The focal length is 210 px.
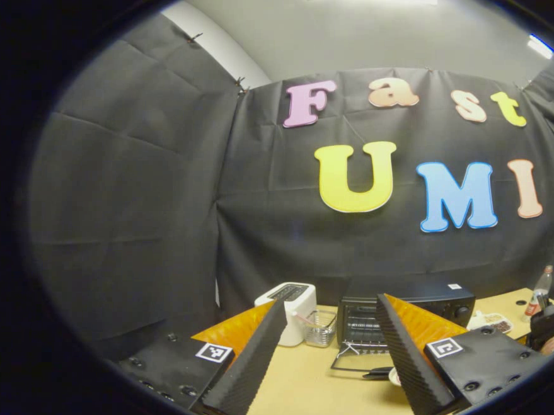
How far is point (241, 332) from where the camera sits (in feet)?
0.317

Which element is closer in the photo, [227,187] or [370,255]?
[370,255]

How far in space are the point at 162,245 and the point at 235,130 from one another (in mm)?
833

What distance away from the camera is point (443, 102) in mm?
620

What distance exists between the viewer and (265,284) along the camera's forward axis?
0.889 m

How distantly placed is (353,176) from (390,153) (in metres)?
0.193

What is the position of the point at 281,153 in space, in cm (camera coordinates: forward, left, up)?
(95.5, -1.3, 29.9)

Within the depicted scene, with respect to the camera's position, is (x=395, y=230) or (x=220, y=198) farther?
(x=220, y=198)

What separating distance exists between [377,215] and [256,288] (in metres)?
0.668

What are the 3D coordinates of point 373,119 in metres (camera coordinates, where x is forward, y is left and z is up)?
(0.782, -0.426, 0.477)

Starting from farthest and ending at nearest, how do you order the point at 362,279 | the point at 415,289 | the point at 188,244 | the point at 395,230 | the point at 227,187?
the point at 227,187 → the point at 188,244 → the point at 395,230 → the point at 362,279 → the point at 415,289

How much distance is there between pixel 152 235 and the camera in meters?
0.647

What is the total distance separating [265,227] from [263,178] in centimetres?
26.1

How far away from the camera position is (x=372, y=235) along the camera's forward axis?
695mm

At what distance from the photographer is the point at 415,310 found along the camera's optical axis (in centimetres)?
9.2

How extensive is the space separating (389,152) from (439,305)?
678mm

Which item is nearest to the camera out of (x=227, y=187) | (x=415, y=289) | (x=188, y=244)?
(x=415, y=289)

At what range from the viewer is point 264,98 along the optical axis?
1.134m

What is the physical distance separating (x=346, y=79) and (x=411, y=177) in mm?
793

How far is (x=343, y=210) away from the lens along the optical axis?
74.8cm

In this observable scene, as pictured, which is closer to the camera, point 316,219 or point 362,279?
point 362,279

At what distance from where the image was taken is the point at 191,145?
34.01 inches

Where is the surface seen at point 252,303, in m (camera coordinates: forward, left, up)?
(0.892, 0.147, -0.533)
